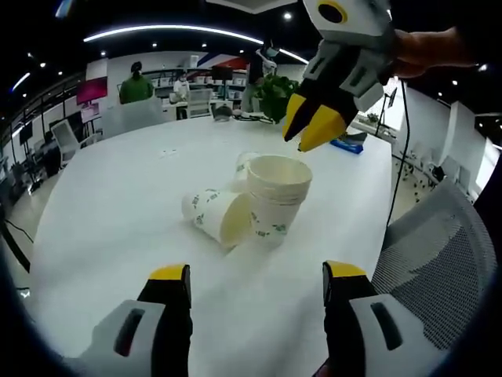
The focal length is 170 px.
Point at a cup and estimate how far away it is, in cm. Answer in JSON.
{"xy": [218, 212], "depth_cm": 19.2}
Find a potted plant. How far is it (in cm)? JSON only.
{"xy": [274, 93], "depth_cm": 67.4}
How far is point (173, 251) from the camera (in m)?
0.196
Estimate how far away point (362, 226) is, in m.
0.263
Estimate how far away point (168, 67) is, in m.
3.527
